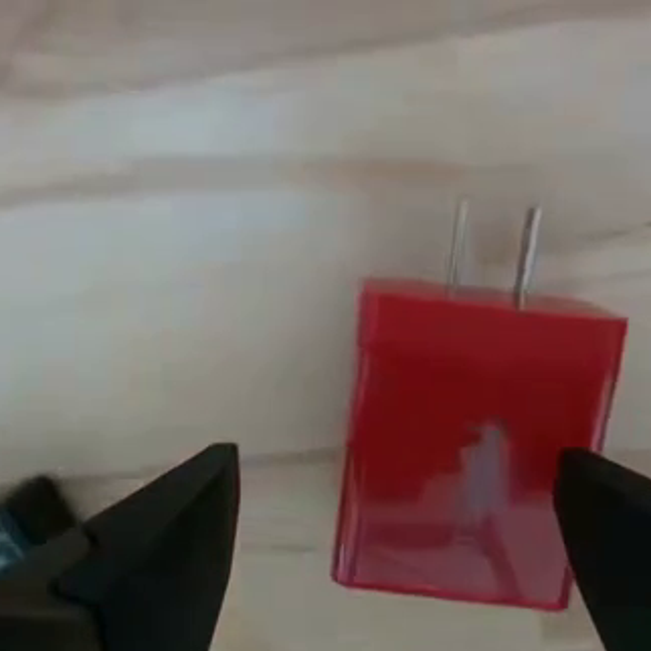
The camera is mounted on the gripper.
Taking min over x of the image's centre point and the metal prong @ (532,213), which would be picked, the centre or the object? The centre
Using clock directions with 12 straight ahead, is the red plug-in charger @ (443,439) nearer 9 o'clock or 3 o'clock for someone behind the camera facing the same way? 3 o'clock
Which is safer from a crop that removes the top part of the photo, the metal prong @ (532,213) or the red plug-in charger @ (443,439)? The red plug-in charger
